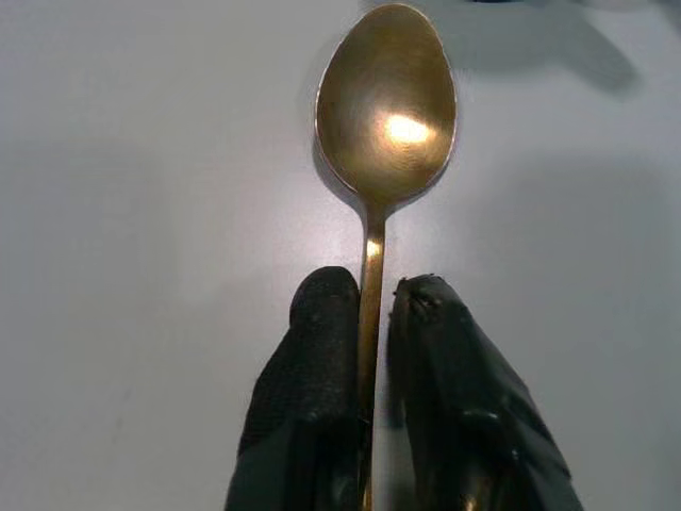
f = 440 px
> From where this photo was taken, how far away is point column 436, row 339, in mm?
73 mm
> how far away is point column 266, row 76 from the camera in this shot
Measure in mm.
121 mm
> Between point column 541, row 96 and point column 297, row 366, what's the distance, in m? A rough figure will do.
0.11 m
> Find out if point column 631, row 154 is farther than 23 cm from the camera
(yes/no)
no
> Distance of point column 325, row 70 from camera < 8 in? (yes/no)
yes
